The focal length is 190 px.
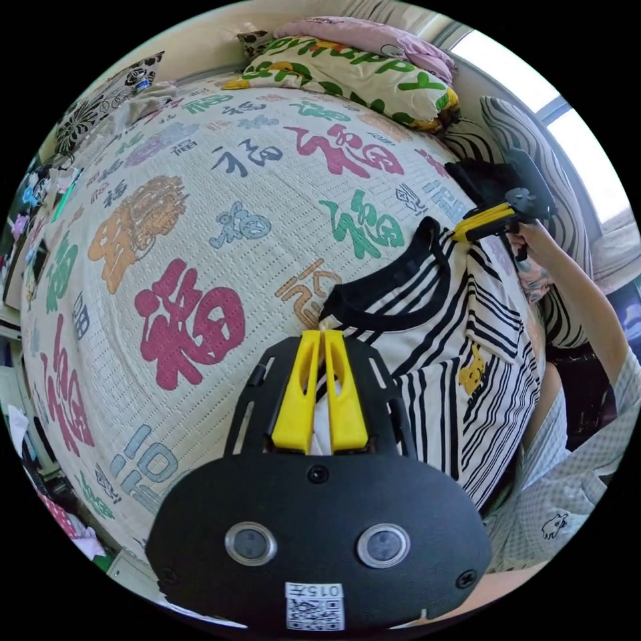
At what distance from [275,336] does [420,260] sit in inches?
8.31

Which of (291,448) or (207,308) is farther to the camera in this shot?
(207,308)

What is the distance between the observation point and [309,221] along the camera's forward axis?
0.657 ft

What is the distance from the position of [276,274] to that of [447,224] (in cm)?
32.1

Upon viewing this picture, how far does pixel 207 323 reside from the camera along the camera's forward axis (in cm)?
16.1

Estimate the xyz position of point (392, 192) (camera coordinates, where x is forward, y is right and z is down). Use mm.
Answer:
(244, 111, -216)

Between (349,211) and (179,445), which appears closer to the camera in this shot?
(179,445)

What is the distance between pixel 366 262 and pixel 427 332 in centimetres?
11.5

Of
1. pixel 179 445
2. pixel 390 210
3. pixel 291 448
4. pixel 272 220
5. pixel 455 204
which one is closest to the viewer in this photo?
pixel 291 448

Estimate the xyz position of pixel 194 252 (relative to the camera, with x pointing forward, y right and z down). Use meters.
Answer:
(0.166, -0.140, -0.081)

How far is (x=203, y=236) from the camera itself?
0.17 m

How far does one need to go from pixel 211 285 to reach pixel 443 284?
29.1 cm

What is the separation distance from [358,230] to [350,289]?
85mm

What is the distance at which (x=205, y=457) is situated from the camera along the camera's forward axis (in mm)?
138

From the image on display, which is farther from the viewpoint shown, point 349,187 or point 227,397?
point 349,187

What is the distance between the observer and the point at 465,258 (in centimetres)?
25.7

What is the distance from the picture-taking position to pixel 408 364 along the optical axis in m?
0.21

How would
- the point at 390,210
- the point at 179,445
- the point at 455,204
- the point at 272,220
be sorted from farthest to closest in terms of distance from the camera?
the point at 455,204 → the point at 390,210 → the point at 272,220 → the point at 179,445

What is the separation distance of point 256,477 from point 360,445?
0.04m

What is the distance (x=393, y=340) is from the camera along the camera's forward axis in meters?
0.20

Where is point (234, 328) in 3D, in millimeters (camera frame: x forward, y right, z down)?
(166, -85, 1)

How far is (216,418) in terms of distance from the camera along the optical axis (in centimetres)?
14.9

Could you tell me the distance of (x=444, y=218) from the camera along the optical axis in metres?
0.27
